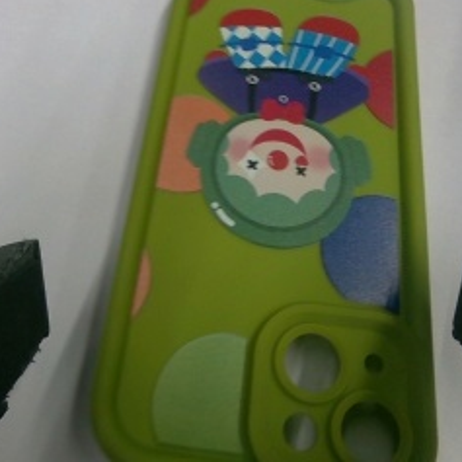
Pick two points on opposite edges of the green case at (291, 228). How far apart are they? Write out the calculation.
Physical size ~ 7.5 cm
Edge pixels: (125, 228), (425, 228)
Size in pixels = 425 - 125 = 300 px
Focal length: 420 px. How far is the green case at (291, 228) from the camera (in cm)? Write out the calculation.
Depth = focal length * physical size / size in pixels = 420 * 7.5 / 300 = 10.5 cm
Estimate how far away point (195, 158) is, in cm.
11.2
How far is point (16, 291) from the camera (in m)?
0.074
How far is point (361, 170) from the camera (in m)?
0.112
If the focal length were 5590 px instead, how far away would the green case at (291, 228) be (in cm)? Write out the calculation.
Depth = focal length * physical size / size in pixels = 5590 * 7.5 / 300 = 139.8 cm
